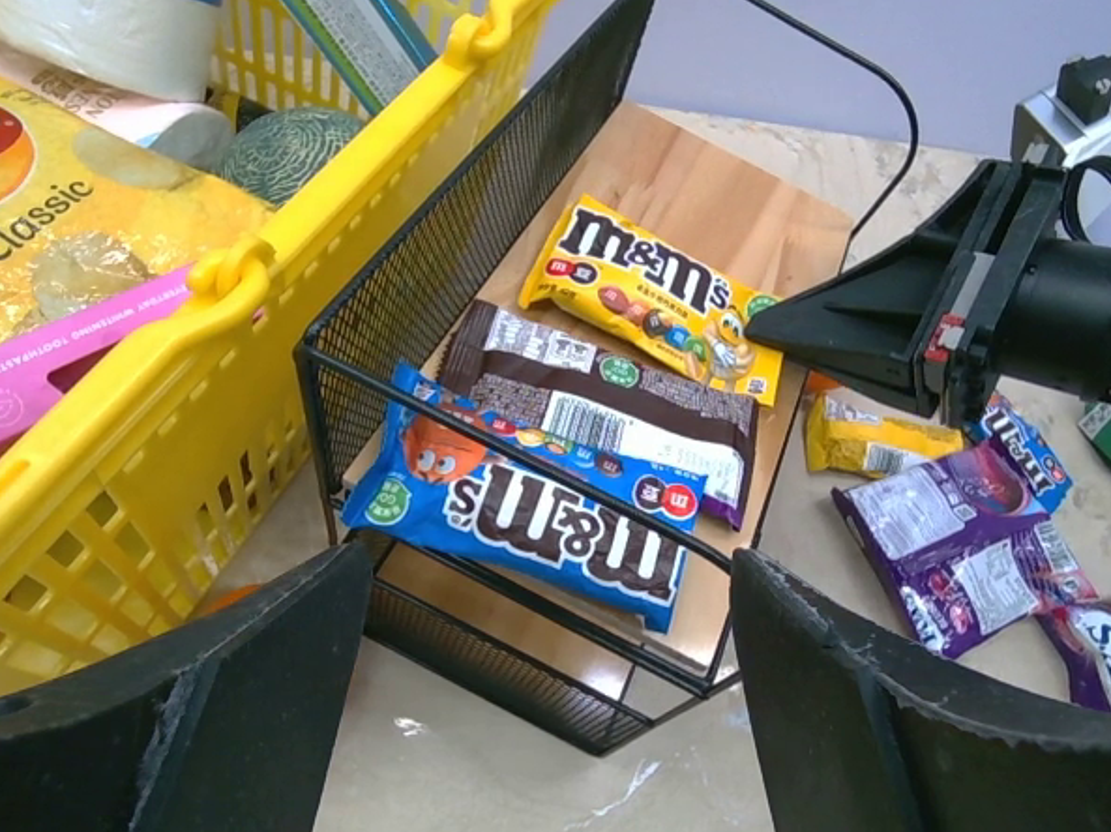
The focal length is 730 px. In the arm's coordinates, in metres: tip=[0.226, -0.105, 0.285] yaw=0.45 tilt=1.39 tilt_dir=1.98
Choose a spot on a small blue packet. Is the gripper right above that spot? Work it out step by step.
Small blue packet: at (435, 491)
Spot straight below the gripper: (438, 762)
Offset right in the picture: about -0.021 m
Offset up in the picture: about 0.059 m
Picture right, in the arm's axes = (cos(yaw), sin(yaw)) = (cos(0.45), sin(0.45)) = (0.900, 0.435)
Picture up, in the arm's axes = (-sin(yaw), cos(yaw)) = (-0.435, 0.900)
Move = offset right * picture right + offset up * picture up = -0.021 * (0.900, 0.435) + 0.059 * (-0.435, 0.900) = (-0.045, 0.044) m
Goal = tip + move = (0.226, -0.105) + (-0.045, 0.044) = (0.181, -0.061) m
Length of the move = sqrt((-0.045)^2 + 0.044^2) = 0.063 m
Lined up (within 0.02 m)? 0.063 >= 0.02, so no
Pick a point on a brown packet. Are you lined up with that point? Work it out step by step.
Brown packet: at (540, 375)
Spot straight below the gripper: (438, 762)
Offset right in the picture: about 0.014 m
Offset up in the picture: about 0.118 m
Picture right, in the arm's axes = (cos(yaw), sin(yaw)) = (cos(0.45), sin(0.45)) = (0.900, 0.435)
Picture up, in the arm's axes = (-sin(yaw), cos(yaw)) = (-0.435, 0.900)
Move = offset right * picture right + offset up * picture up = 0.014 * (0.900, 0.435) + 0.118 * (-0.435, 0.900) = (-0.039, 0.112) m
Goal = tip + move = (0.226, -0.105) + (-0.039, 0.112) = (0.187, 0.007) m
Length of the move = sqrt((-0.039)^2 + 0.112^2) = 0.119 m
Lined up (within 0.02 m)? 0.119 >= 0.02, so no
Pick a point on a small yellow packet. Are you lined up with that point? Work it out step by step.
Small yellow packet: at (606, 270)
Spot straight below the gripper: (438, 762)
Offset right in the picture: about 0.039 m
Offset up in the picture: about 0.173 m
Picture right, in the arm's axes = (cos(yaw), sin(yaw)) = (cos(0.45), sin(0.45)) = (0.900, 0.435)
Picture up, in the arm's axes = (-sin(yaw), cos(yaw)) = (-0.435, 0.900)
Move = offset right * picture right + offset up * picture up = 0.039 * (0.900, 0.435) + 0.173 * (-0.435, 0.900) = (-0.040, 0.173) m
Goal = tip + move = (0.226, -0.105) + (-0.040, 0.173) = (0.186, 0.068) m
Length of the move = sqrt((-0.040)^2 + 0.173^2) = 0.178 m
Lined up (within 0.02 m)? 0.178 >= 0.02, so no
